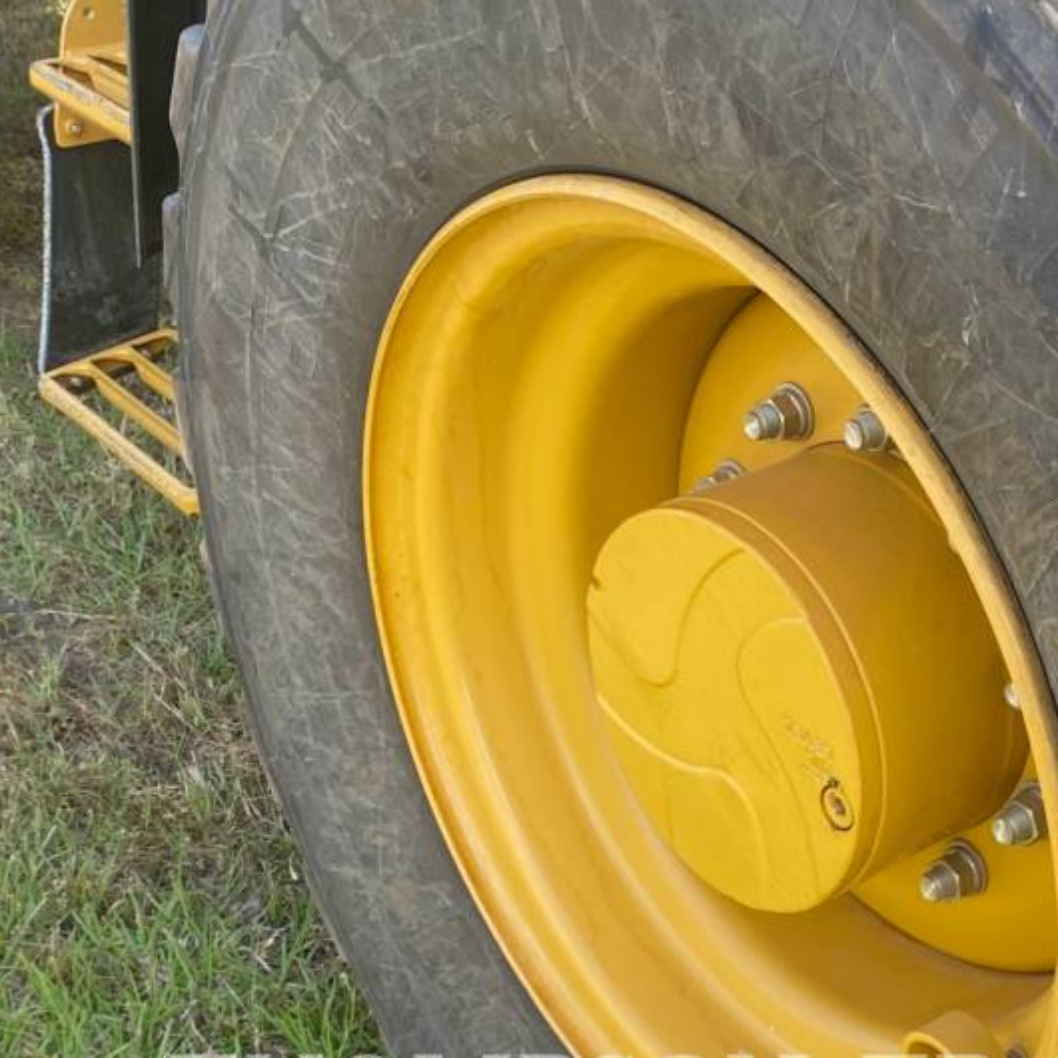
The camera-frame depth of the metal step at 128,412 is three hundred three centimetres.
